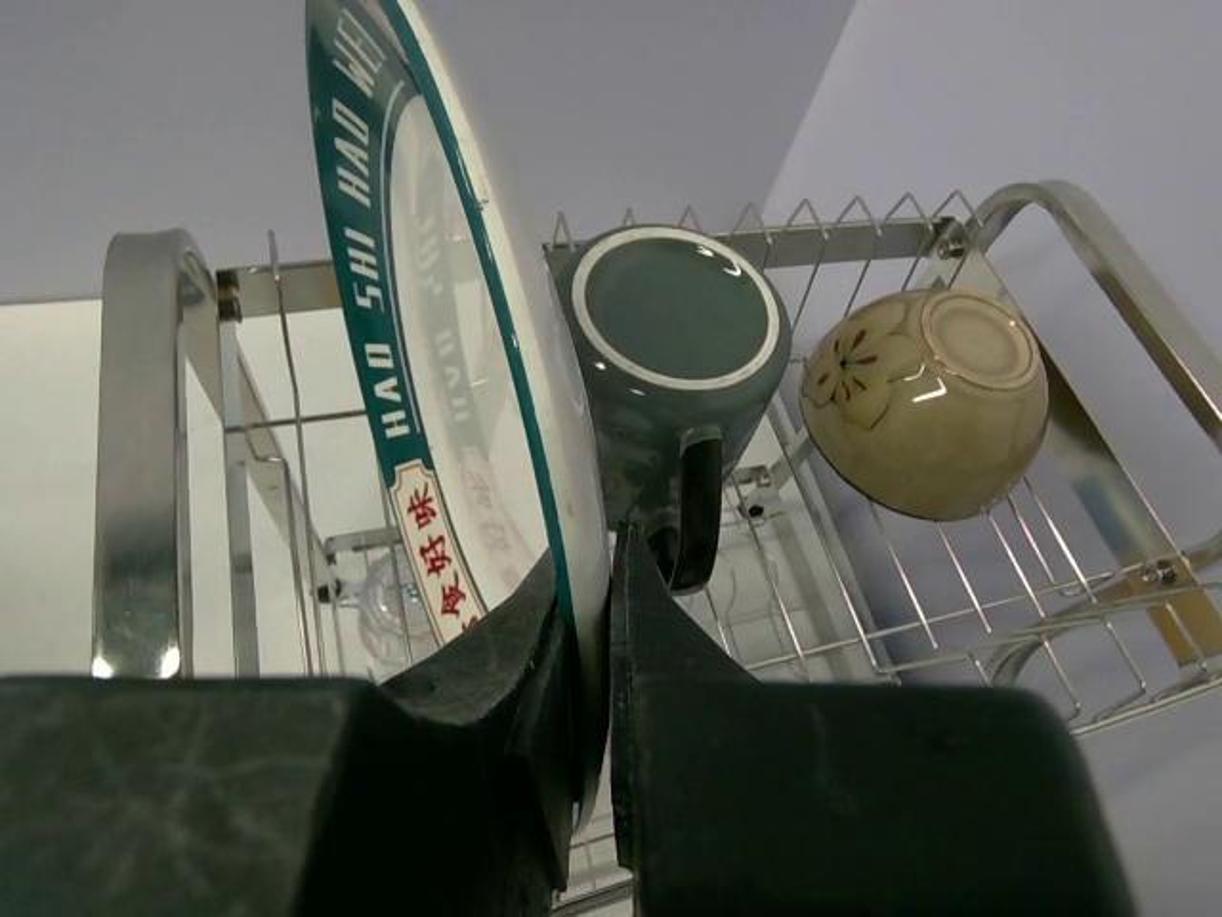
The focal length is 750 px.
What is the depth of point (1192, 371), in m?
0.30
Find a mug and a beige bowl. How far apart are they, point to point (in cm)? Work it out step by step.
Mug: at (680, 329), depth ~ 24.6 cm
Beige bowl: at (927, 386), depth ~ 30.3 cm
Offset across the image ~ 10.5 cm
Depth offset = 30.3 - 24.6 = 5.7 cm
Distance = sqrt(offset across the image**2 + depth offset**2) = sqrt(10.5**2 + 5.7**2) = 11.9 cm
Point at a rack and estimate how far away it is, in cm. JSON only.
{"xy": [787, 610], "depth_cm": 65.5}
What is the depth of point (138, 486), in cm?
19.6
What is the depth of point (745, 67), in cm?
66.3
